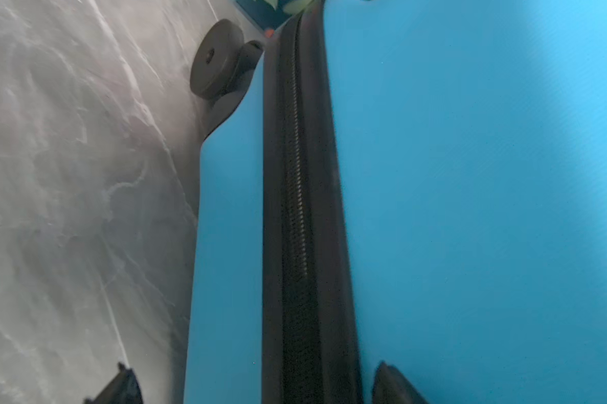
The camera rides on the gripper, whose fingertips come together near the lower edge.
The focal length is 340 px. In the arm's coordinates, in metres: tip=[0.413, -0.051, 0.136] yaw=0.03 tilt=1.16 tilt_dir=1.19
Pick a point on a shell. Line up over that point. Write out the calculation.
Shell: pixel (508, 200)
Spot straight below the gripper: (96, 400)
Gap right in the image ≈ 0.028 m
Gap up in the image ≈ 0.038 m
Image right, in the arm's axes = (cos(yaw), sin(yaw)) = (cos(0.03), sin(0.03)) = (1.000, 0.030)
Image up, in the arm's axes = (-sin(yaw), cos(yaw)) = (-0.030, 1.000)
Move = gap right × image right + gap up × image up = 0.028 × (1.000, 0.030) + 0.038 × (-0.030, 1.000) = (0.027, 0.039) m
Target = tip + move = (0.413, -0.051) + (0.027, 0.039) = (0.440, -0.012) m
Distance to move = √(0.027² + 0.039²) = 0.047 m
Lined up already (within 0.02 m)? 0.047 ≥ 0.02, so no
